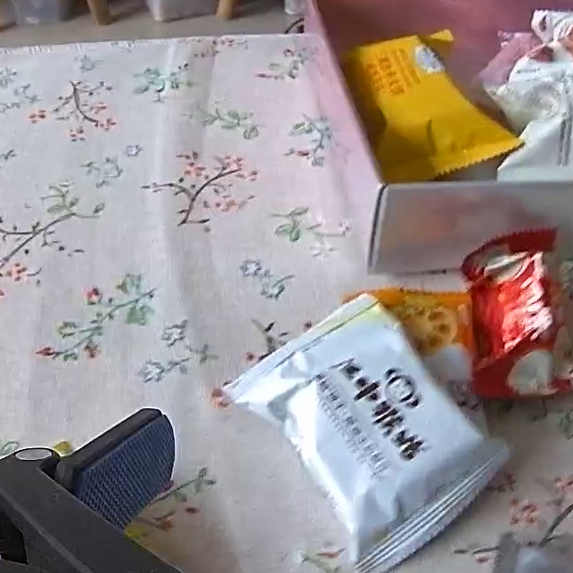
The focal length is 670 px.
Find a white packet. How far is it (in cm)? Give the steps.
Position in the image: (372, 431)
Edge pixels: (311, 477), (437, 379)
Size in the image = √((437 - 311)² + (477 - 379)²) = 160 px
True size ≈ 5.1 cm
Depth = focal length · true size / size in the image = 670 · 5.1 / 160 = 21.4 cm
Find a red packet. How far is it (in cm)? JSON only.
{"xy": [516, 321], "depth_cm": 24.5}
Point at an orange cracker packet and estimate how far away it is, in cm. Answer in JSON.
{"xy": [427, 315], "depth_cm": 24.9}
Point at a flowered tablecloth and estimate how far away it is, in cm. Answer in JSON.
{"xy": [24, 209], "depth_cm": 28.4}
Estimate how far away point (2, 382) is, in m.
0.220
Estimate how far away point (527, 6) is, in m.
0.413
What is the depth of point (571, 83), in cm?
29.2
